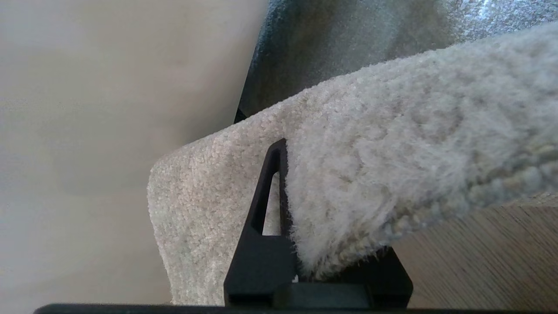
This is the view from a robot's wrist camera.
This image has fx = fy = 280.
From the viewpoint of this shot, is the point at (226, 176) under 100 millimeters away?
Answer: No.
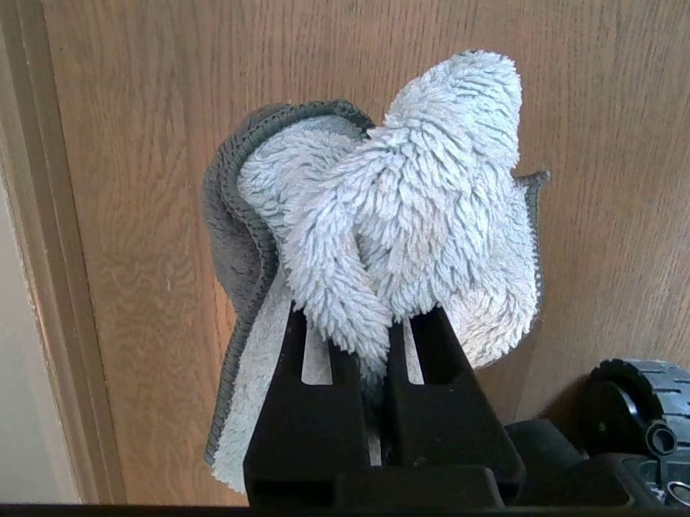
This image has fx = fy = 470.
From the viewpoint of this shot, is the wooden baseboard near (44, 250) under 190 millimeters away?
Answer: No.
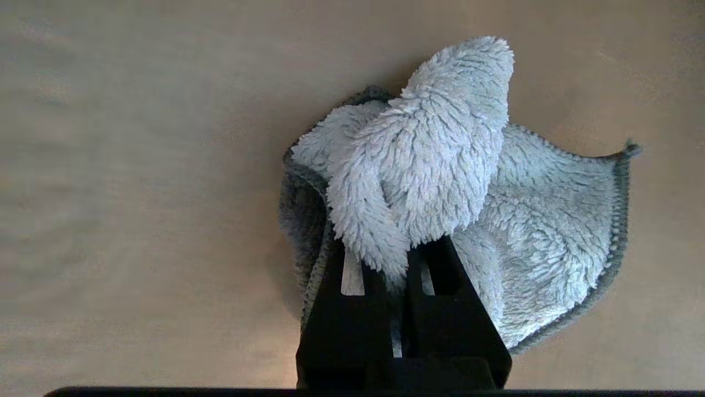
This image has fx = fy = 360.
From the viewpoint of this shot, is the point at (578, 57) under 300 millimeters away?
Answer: Yes.
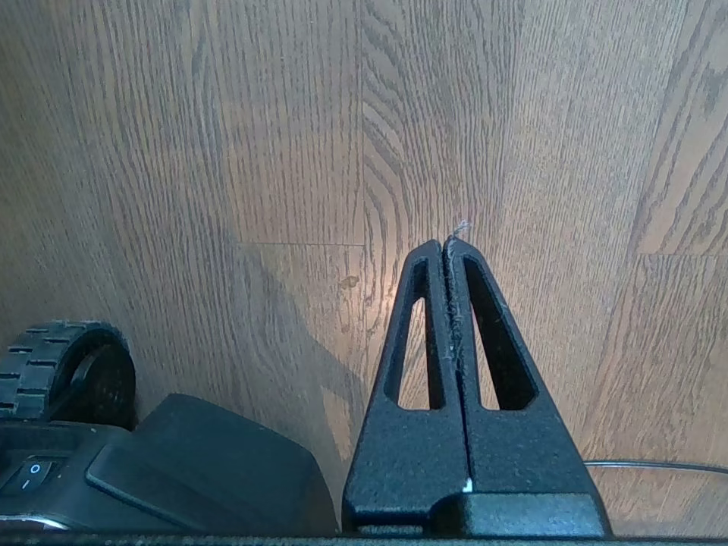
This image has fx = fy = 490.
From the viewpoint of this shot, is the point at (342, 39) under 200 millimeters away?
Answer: No.
